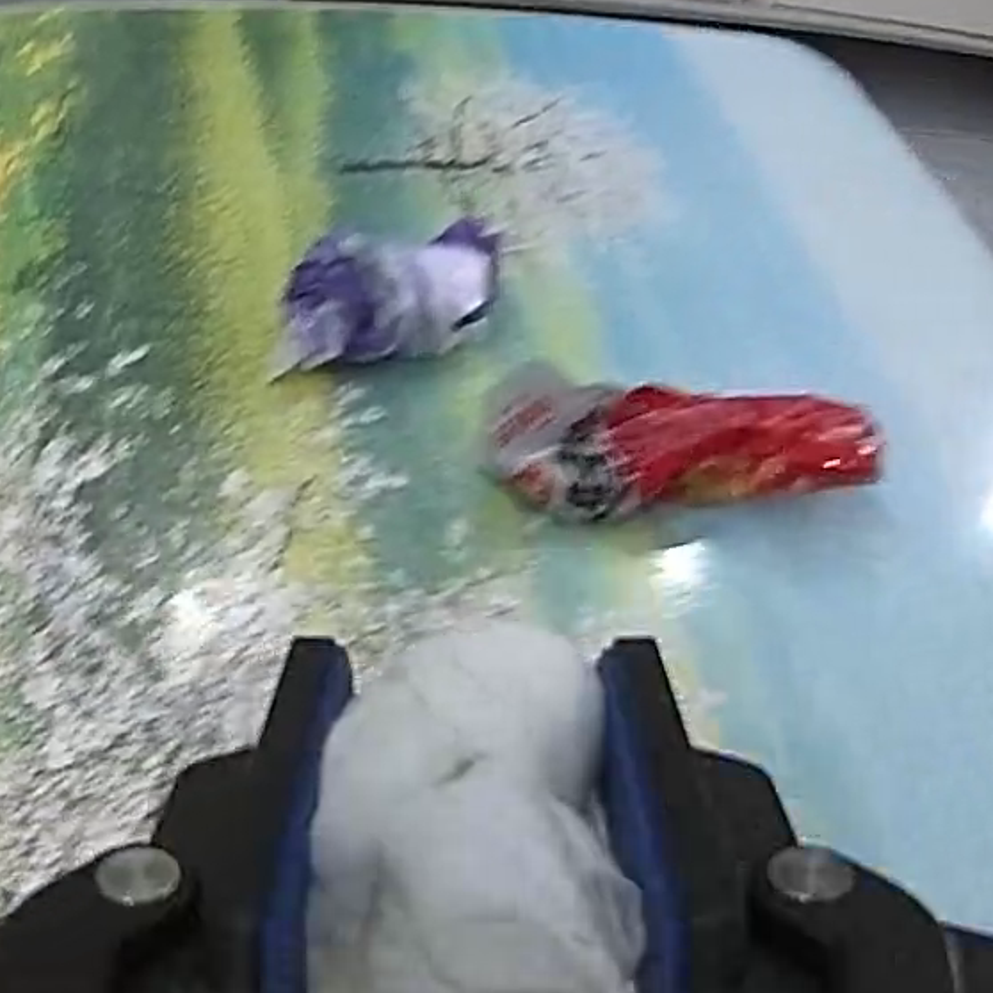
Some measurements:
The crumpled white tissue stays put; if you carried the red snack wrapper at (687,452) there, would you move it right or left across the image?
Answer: Left.
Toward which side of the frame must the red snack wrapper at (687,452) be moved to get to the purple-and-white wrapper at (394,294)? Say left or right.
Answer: Left.
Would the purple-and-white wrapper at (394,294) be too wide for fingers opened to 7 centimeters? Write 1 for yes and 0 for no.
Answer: 0
